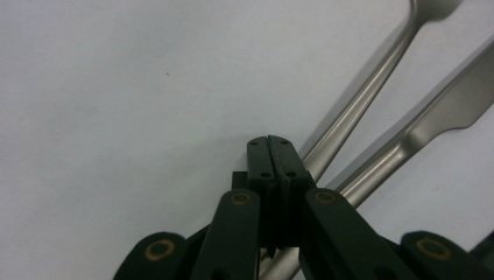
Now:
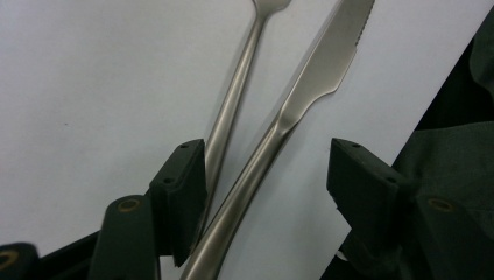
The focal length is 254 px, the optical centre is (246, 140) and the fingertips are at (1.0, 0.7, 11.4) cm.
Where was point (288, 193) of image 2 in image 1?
[379, 223]
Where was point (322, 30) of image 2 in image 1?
[473, 58]
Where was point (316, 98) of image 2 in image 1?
[445, 129]
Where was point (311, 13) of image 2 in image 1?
[468, 35]
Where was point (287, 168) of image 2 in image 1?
[388, 195]
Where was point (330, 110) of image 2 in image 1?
[453, 145]
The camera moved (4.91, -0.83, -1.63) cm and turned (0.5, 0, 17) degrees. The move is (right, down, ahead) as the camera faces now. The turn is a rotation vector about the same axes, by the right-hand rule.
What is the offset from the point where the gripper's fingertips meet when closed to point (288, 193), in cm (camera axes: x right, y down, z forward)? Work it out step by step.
Same point in image 1: (379, 223)
Lens distortion: small
Corrected for the turn = (379, 223) rotated by (-0.5, 0, -17) degrees = (398, 183)
Shift in x = 398 − 288 = 110 px
Pixels from centre = 398 − 246 = 152 px
Depth = (focal length × move right − pixels from centre × move ahead) / shift = (254 × 4.91 − 152 × (-1.63)) / 110 = (1247.14 − (-247.76)) / 110 = 1494.9 / 110 = 13.6 cm
Right of the camera = (x − centre x) × depth / focal length = (288 − 246) × 13.6 / 254 = 2.2 cm
Down from the camera = (y − centre y) × depth / focal length = (193 − 140) × 13.6 / 254 = 2.8 cm
Offset = (right, down, depth) − fingertips = (2.2, 2.8, 13.6) − (1.0, 0.7, 11.4) = (1.2, 2.1, 2.2) cm
Between the fingers? no
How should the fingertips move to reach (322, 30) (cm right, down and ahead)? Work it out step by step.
Same point in image 1: (473, 58)
Lens distortion: small
Corrected for the turn = (473, 58) rotated by (-0.5, 0, -17) degrees = (439, -2)
Shift in x = 439 − 322 = 117 px
Pixels from centre = 439 − 246 = 193 px
Depth = (focal length × move right − pixels from centre × move ahead) / shift = (254 × 4.91 − 193 × (-1.63)) / 117 = (1247.14 − (-314.59)) / 117 = 1561.73 / 117 = 13.3 cm
Right of the camera = (x − centre x) × depth / focal length = (322 − 246) × 13.3 / 254 = 4.0 cm
Down from the camera = (y − centre y) × depth / focal length = (30 − 140) × 13.3 / 254 = -5.8 cm
Offset = (right, down, depth) − fingertips = (4.0, -5.8, 13.3) − (1.0, 0.7, 11.4) = (3.0, -6.5, 1.9) cm
Between the fingers? no
